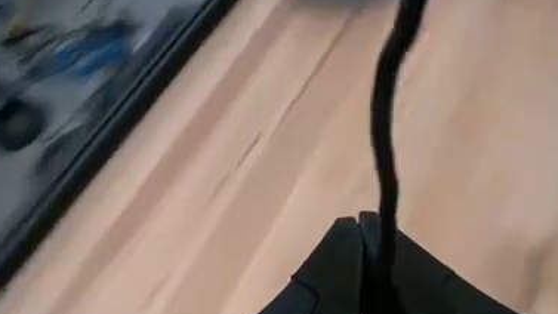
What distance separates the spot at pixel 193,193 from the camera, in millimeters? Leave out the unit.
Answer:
388
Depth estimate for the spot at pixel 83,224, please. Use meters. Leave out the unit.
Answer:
0.41
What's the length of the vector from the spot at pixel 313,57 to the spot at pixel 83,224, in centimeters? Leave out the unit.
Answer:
24
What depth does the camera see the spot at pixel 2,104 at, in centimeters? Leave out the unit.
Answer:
175
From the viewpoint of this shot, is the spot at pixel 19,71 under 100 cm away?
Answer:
no
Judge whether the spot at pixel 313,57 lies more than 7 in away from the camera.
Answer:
yes
